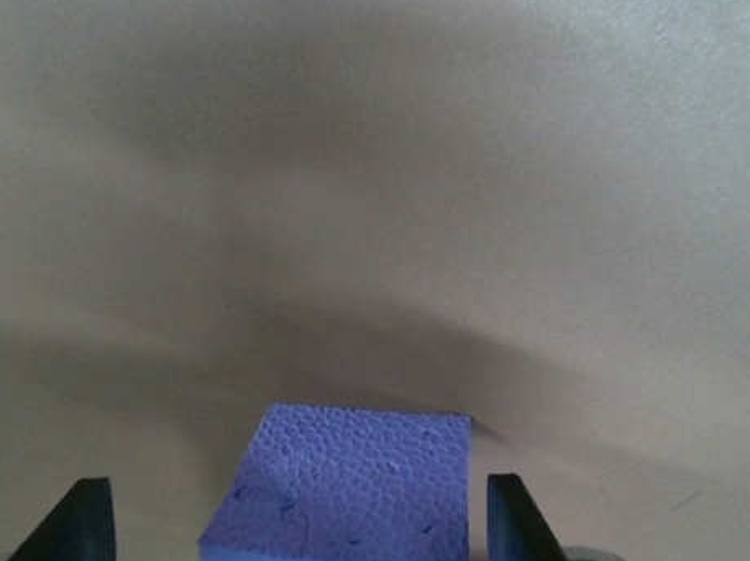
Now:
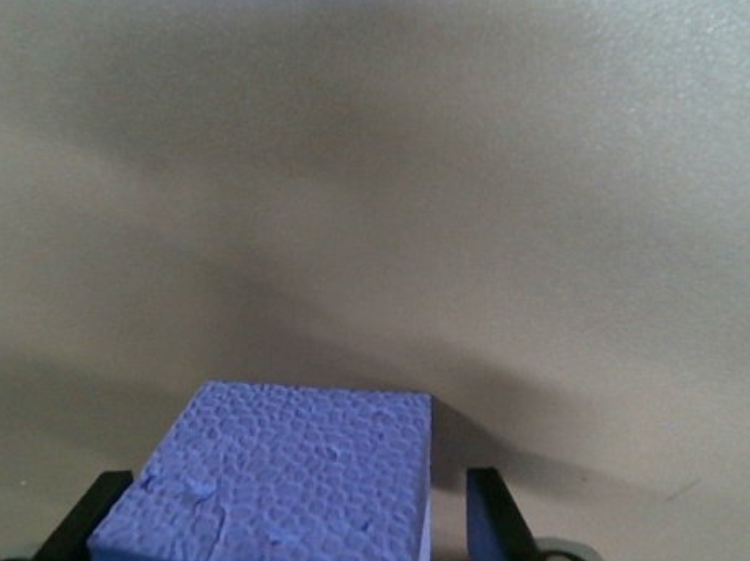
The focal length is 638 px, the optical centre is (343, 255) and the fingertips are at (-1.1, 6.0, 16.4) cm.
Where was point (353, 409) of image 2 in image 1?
[404, 429]
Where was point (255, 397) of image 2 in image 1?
[317, 419]
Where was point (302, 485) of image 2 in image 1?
[370, 495]
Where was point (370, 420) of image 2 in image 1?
[420, 439]
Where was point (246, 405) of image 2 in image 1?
[311, 426]
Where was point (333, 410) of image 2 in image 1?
[387, 430]
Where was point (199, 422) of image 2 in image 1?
[272, 440]
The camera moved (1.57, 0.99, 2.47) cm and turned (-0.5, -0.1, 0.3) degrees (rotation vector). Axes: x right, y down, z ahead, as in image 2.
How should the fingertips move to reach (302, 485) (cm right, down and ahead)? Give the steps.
Same point in image 1: (370, 495)
Lens distortion: small
Corrected for the turn = (370, 495) rotated by (0.5, 0.1, -0.3) degrees = (372, 489)
Shift in x = 372 − 302 = 70 px
Pixels from centre = 372 − 343 = 29 px
Depth = (focal length × move right − pixels from centre × move ahead) / shift = (638 × 1.57 − 29 × 2.47) / 70 = (1001.66 − 71.63) / 70 = 930.03 / 70 = 13.3 cm
Right of the camera = (x − centre x) × depth / focal length = (302 − 343) × 13.3 / 638 = -0.9 cm
Down from the camera = (y − centre y) × depth / focal length = (485 − 255) × 13.3 / 638 = 4.8 cm
Offset = (right, down, depth) − fingertips = (-0.9, 4.8, 13.3) − (-1.1, 6.0, 16.4) = (0.2, -1.2, -3.1) cm
Would the fingertips close on that exact spot? maybe
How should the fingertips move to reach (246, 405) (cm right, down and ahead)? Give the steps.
Same point in image 1: (311, 426)
Lens distortion: small
Corrected for the turn = (311, 426) rotated by (0.5, 0.1, -0.3) degrees = (313, 420)
Shift in x = 313 − 246 = 67 px
Pixels from centre = 313 − 343 = -30 px
Depth = (focal length × move right − pixels from centre × move ahead) / shift = (638 × 1.57 − (-30) × 2.47) / 67 = (1001.66 − (-74.1)) / 67 = 1075.76 / 67 = 16.1 cm
Right of the camera = (x − centre x) × depth / focal length = (246 − 343) × 16.1 / 638 = -2.4 cm
Down from the camera = (y − centre y) × depth / focal length = (405 − 255) × 16.1 / 638 = 3.8 cm
Offset = (right, down, depth) − fingertips = (-2.4, 3.8, 16.1) − (-1.1, 6.0, 16.4) = (-1.3, -2.2, -0.3) cm
Would the fingertips close on that exact spot? no
